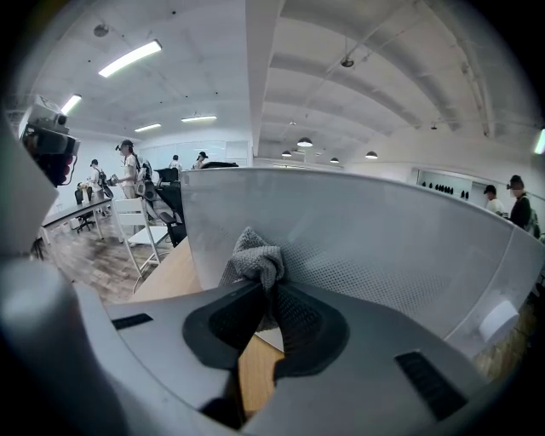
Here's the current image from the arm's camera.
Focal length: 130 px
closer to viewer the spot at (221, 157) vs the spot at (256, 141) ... spot at (256, 141)
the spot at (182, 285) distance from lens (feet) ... 0.9
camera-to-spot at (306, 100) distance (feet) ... 10.3
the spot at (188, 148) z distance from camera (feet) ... 15.1
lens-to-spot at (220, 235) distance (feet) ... 0.5
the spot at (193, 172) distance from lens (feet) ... 0.5
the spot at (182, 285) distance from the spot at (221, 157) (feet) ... 18.8
